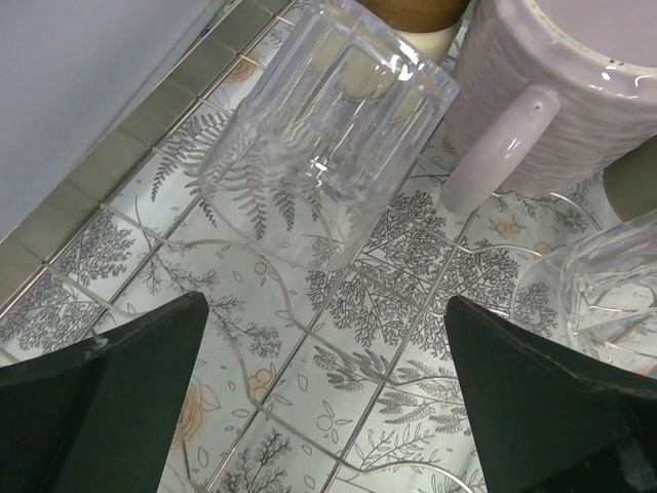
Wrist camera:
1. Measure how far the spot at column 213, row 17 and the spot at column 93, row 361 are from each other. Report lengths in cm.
~32.7 cm
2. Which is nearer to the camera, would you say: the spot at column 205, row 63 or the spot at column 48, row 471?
the spot at column 48, row 471
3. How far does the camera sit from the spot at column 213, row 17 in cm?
~32.5 cm
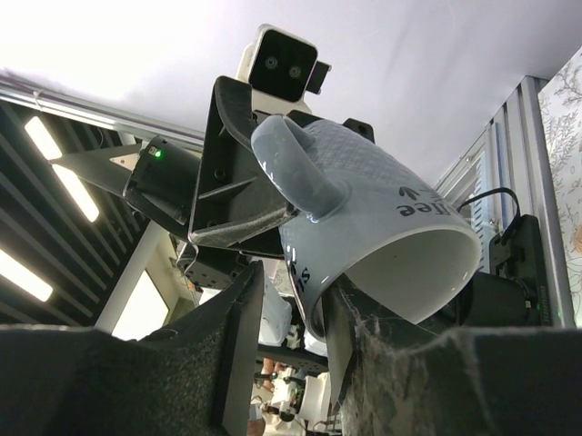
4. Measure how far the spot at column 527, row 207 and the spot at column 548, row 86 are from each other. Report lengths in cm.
~14.9 cm
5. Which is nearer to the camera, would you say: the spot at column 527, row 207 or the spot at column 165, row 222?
the spot at column 165, row 222
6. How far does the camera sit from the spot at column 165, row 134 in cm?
~69.0 cm
